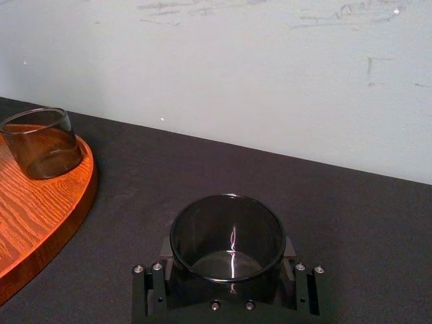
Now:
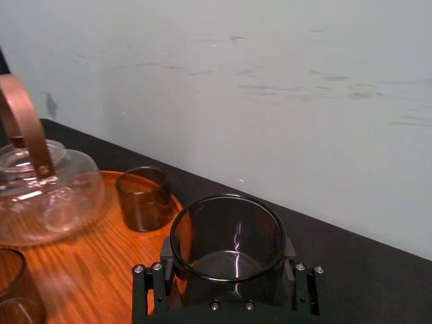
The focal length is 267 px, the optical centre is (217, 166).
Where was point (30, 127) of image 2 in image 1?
out of view
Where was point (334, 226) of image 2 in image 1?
[253, 149]
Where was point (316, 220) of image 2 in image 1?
[235, 146]
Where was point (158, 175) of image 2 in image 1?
[55, 116]
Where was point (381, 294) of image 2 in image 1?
[289, 200]
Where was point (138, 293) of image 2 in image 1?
on the gripper
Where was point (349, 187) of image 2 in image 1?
[262, 106]
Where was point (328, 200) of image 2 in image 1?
[245, 124]
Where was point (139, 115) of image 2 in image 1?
[40, 60]
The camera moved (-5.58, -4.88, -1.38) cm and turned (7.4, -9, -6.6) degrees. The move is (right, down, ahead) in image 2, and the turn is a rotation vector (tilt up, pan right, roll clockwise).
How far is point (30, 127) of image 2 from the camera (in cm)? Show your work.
In image 1: out of view, so can't triangulate
Estimated depth ≈ 26.7 cm
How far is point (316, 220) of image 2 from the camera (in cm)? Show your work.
In image 1: (235, 146)
Lens distortion: small
Without the rotation = (235, 146) rotated by (-7.4, 9, 6.6) degrees = (278, 185)
Disparity in x = 278 − 316 = -38 px
Pixels from centre = 278 − 217 = 61 px
Depth = (focal length × move right − pixels from centre × move ahead) / disparity = (267 × (-5.58) − 61 × (-1.38)) / (-38) = (-1489.86 − (-84.18)) / (-38) = -1405.68 / (-38) = 37.0 cm
